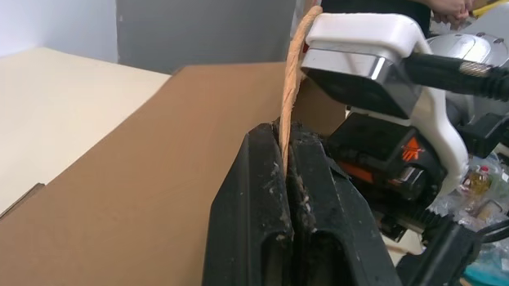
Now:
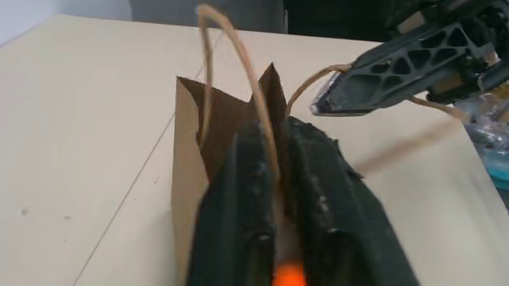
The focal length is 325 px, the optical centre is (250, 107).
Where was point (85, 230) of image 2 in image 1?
out of view
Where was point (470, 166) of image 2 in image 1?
hidden
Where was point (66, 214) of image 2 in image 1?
out of view
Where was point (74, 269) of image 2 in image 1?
out of view
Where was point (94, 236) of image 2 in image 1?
out of view
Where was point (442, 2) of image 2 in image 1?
moved
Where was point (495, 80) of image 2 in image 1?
moved
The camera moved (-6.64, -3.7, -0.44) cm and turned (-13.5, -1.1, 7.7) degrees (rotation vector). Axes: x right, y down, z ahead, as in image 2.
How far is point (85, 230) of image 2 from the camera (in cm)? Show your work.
Match in image 1: out of view, so can't triangulate
Depth by eye ≈ 29.3 cm
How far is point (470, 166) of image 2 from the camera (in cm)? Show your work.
Match in image 1: hidden, so can't triangulate
Depth by eye ≈ 34.8 cm
